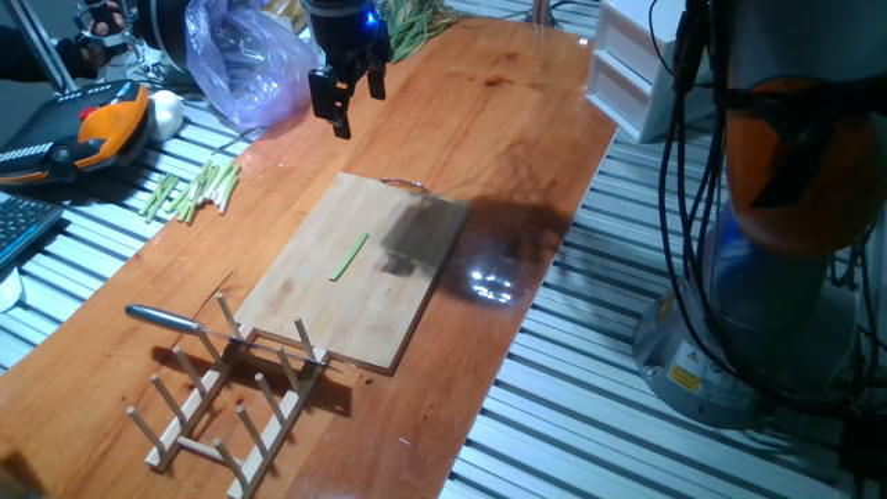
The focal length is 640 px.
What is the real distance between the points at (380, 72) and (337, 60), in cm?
10.1
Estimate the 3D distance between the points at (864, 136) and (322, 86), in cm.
53.1
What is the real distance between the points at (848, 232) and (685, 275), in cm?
22.8
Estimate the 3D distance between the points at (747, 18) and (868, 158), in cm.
13.6
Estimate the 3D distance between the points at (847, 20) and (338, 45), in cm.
49.3
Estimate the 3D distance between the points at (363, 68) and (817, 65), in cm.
50.3
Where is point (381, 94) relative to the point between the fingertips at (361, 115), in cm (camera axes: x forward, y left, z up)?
1.7, -2.6, 3.2
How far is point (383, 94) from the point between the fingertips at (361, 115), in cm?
4.5
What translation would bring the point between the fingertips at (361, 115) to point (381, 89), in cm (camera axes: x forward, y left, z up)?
1.0, -2.7, 3.7
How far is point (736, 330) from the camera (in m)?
0.67
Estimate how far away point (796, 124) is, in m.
0.47
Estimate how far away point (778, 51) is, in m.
0.47
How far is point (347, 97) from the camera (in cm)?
76.9
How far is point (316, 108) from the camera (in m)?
0.76
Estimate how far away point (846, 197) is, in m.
0.48
